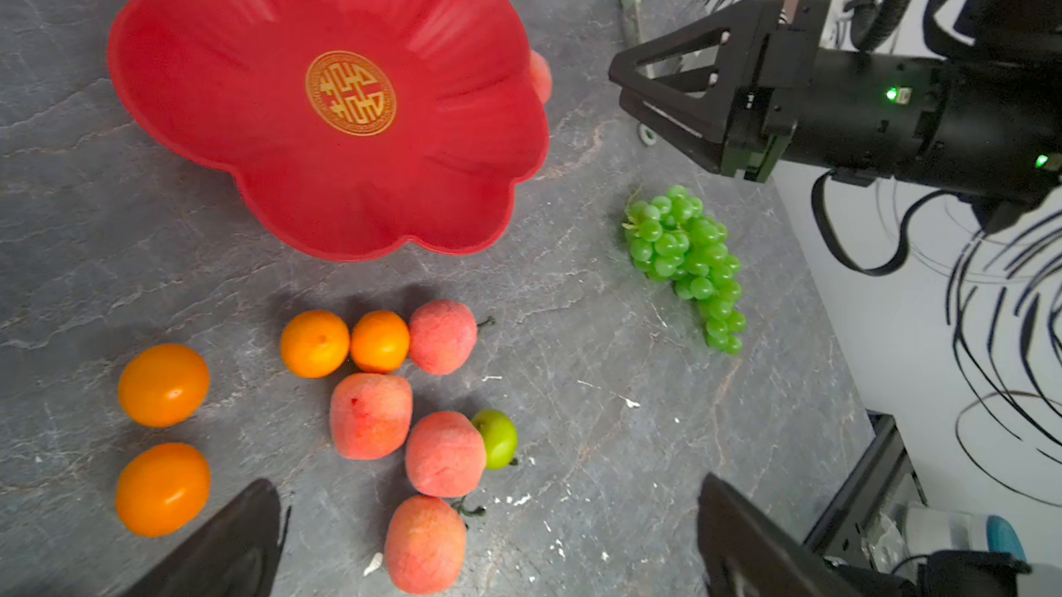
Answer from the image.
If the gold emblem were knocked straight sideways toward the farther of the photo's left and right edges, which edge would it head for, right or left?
right
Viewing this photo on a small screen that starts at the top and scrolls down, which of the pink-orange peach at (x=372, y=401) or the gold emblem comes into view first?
the gold emblem
